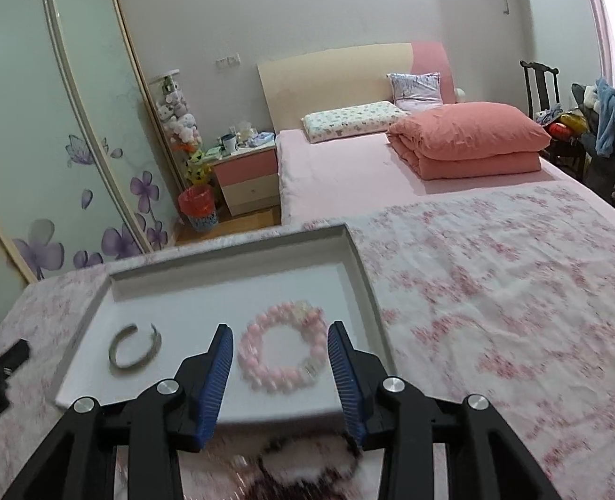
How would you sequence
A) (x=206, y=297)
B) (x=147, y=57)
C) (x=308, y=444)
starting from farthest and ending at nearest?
1. (x=147, y=57)
2. (x=206, y=297)
3. (x=308, y=444)

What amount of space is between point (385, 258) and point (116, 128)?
1.819m

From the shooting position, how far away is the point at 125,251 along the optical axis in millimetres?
1408

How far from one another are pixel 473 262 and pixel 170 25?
2398 millimetres

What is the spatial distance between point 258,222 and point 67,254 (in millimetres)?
1256

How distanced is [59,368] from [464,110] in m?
1.483

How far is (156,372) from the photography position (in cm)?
23.6

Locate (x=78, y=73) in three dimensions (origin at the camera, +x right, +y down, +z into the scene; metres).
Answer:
(-1.227, -1.006, 0.998)

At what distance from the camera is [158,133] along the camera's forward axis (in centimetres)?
193.6

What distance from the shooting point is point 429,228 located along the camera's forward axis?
1.128ft

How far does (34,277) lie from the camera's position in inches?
27.48

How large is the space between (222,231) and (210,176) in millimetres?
443

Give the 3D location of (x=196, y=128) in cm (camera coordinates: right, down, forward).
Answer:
(-80.2, -90.9, 191.3)

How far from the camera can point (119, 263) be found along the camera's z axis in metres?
0.424

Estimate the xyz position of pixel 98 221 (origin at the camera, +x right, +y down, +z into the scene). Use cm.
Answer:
(-106.4, -15.6, 120.7)

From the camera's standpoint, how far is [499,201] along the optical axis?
0.366 meters

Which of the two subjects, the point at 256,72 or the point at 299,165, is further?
the point at 256,72

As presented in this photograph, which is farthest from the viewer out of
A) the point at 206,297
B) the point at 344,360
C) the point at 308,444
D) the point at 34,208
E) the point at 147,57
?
the point at 147,57

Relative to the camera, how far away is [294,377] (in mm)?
207

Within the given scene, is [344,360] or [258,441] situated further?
[258,441]

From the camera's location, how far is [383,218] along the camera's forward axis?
0.381m

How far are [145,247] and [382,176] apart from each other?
1396mm
